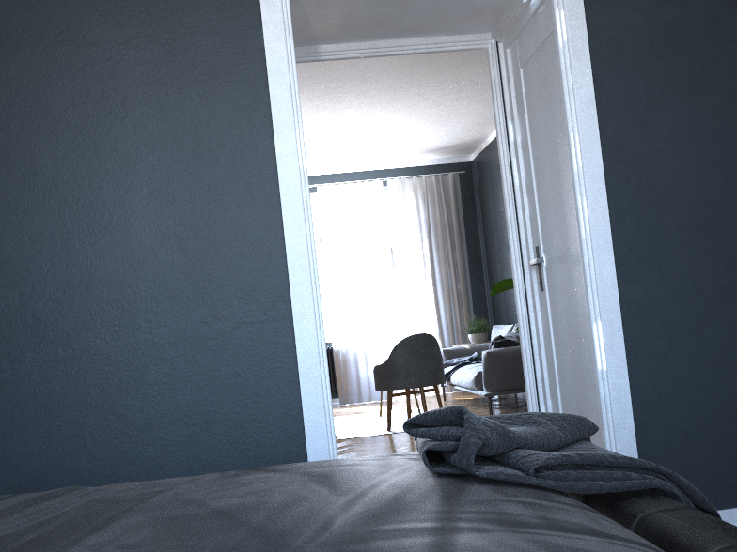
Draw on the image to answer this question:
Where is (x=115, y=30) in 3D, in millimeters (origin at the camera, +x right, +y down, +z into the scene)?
(-888, -860, 2951)

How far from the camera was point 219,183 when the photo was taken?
9.65 feet

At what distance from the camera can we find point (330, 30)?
149 inches

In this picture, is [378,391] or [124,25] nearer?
[124,25]

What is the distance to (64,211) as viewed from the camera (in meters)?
2.89

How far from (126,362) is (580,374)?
1809 mm

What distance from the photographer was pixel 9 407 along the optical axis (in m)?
2.82

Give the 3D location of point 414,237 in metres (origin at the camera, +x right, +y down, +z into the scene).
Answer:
(0.58, -0.48, 10.56)

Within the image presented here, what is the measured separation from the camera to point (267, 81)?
9.80 ft

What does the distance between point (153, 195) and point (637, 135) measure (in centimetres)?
177

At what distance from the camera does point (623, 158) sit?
3.08 meters

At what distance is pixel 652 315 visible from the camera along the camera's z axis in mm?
3046

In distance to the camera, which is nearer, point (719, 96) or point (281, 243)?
point (281, 243)

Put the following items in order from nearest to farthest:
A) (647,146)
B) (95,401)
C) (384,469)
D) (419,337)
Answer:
(384,469) < (95,401) < (647,146) < (419,337)

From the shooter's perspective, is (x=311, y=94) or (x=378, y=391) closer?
(x=311, y=94)

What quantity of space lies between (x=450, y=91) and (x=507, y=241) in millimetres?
2390

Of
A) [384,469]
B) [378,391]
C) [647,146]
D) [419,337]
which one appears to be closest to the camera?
[384,469]

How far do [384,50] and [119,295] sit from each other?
1849 mm

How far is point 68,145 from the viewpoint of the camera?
2.90m

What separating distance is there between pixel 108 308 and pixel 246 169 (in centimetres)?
68

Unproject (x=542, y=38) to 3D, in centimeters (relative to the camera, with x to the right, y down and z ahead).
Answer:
(72, -99, 349)

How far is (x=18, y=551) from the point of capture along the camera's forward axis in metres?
1.14

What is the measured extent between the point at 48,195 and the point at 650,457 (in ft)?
7.63
